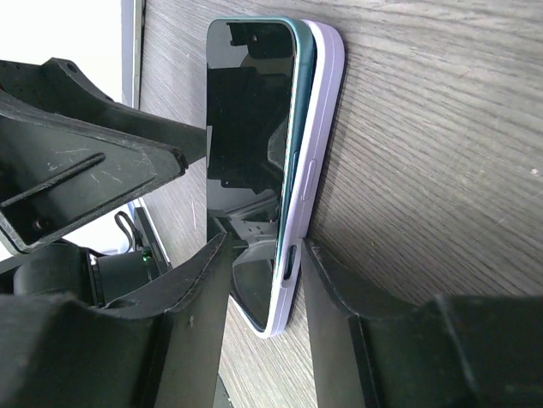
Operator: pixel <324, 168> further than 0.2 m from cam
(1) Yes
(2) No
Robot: 2
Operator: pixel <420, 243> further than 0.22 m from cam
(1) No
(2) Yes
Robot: 1
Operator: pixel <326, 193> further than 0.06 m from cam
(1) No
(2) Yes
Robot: 2
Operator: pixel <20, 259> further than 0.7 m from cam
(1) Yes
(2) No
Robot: 2
